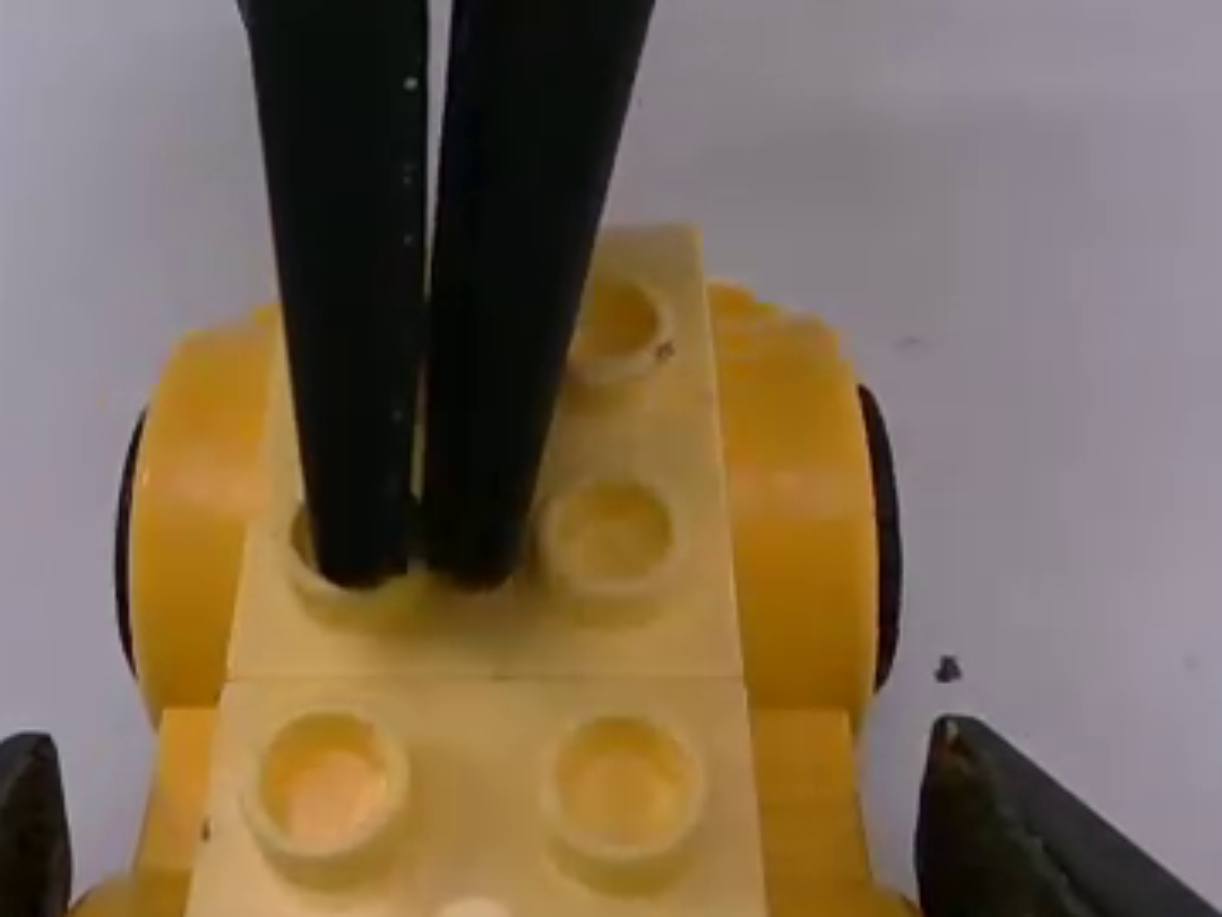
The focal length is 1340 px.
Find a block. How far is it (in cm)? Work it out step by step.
Location: (480, 894)
Edge pixels: (191, 896), (762, 896)
Size in pixels = 762 − 191 = 571 px
True size ≈ 3.1 cm
Depth = focal length × true size ÷ size in pixels = 1340 × 3.1 ÷ 571 = 7.3 cm
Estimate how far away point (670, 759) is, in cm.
7.4
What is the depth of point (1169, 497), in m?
0.130
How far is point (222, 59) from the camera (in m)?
0.182
